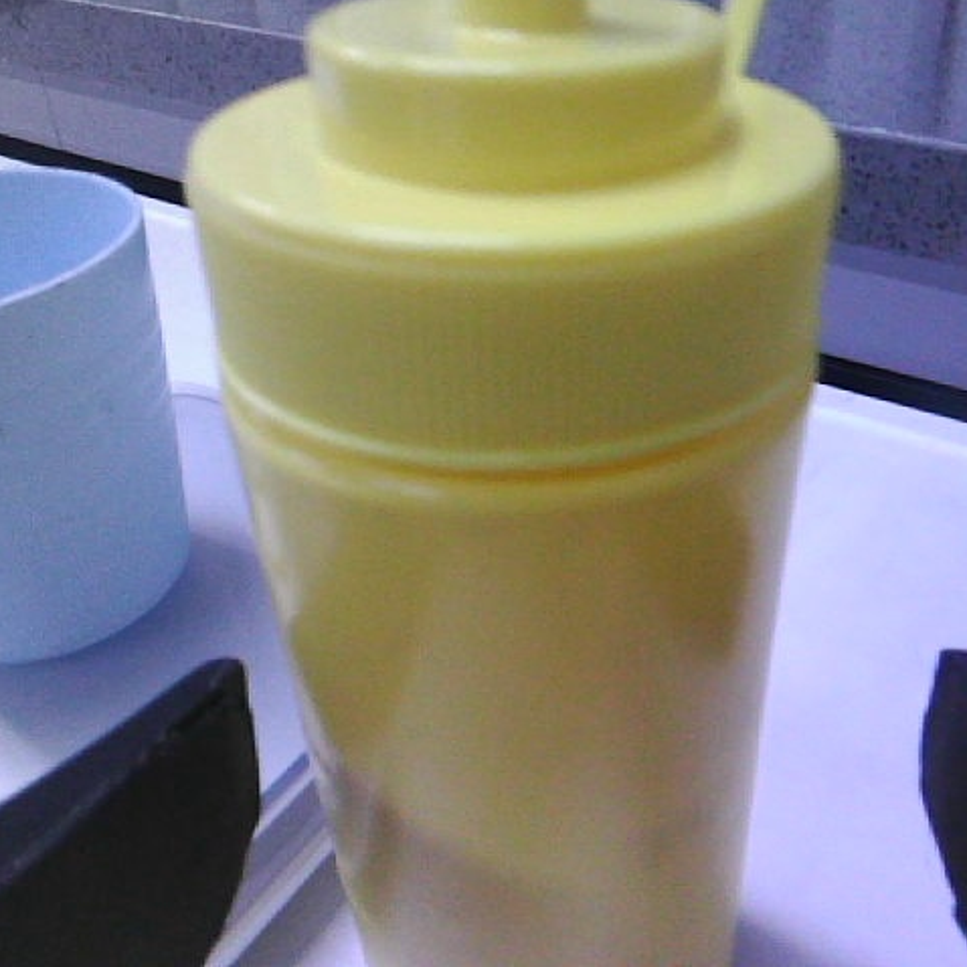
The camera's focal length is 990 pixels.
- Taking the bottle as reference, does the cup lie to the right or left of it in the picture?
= left
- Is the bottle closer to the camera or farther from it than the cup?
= closer
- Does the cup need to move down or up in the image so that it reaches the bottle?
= up
